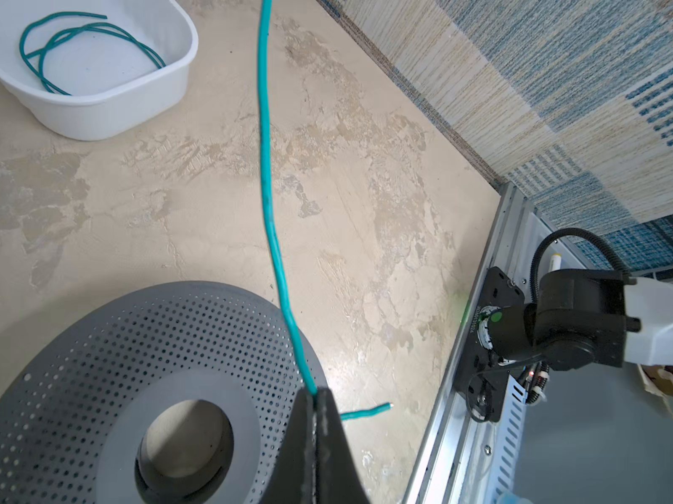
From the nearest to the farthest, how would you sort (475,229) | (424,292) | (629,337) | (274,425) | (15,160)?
(274,425) → (15,160) → (629,337) → (424,292) → (475,229)

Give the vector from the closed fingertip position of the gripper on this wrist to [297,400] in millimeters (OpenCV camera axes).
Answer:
(-5, -6, -10)

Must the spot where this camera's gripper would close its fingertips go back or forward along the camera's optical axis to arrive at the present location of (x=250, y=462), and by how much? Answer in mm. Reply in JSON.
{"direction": "forward", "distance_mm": 88}

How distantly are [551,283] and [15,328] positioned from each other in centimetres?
47.9

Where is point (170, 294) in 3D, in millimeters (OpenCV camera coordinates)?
(-114, 27, 188)

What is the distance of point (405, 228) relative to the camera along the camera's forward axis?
40.9cm

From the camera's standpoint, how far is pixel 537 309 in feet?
1.041

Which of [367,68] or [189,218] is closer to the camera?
[189,218]

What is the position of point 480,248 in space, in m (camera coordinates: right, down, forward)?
(0.231, -0.007, 0.473)

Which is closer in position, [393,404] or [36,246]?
[36,246]

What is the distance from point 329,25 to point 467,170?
0.339 m

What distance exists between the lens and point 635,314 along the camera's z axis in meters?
0.269

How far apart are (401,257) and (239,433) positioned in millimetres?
273

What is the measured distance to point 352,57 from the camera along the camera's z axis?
0.478 metres

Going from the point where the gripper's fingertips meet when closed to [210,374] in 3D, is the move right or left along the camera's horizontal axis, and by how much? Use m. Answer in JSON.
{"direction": "left", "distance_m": 0.077}

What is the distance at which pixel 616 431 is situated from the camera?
0.469 m

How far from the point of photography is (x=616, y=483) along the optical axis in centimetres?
43.5

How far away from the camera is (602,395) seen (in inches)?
19.02

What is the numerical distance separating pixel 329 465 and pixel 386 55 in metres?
0.626

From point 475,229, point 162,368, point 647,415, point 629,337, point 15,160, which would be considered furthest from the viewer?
point 647,415

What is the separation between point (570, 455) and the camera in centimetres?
41.2

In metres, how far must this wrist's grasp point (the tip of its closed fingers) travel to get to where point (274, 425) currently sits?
0.124

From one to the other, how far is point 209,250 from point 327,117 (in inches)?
9.86

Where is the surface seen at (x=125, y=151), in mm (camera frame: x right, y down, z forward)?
(-209, -93, 263)

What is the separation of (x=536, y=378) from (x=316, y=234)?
37.3 centimetres

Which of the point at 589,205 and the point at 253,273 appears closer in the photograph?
the point at 253,273

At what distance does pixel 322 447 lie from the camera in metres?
0.068
